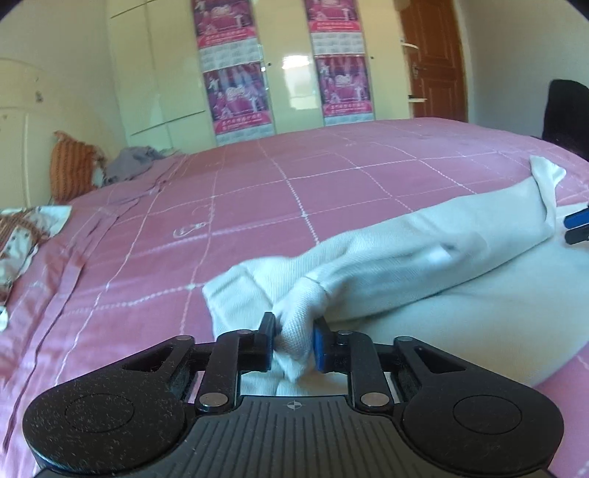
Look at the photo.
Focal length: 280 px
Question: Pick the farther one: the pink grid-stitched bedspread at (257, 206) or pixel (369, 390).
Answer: The pink grid-stitched bedspread at (257, 206) is further.

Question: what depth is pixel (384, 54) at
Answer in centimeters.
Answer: Approximately 160.0 cm.

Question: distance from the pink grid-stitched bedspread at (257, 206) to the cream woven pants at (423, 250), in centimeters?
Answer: roughly 33.0 cm

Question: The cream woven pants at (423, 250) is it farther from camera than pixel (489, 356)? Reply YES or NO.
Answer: YES

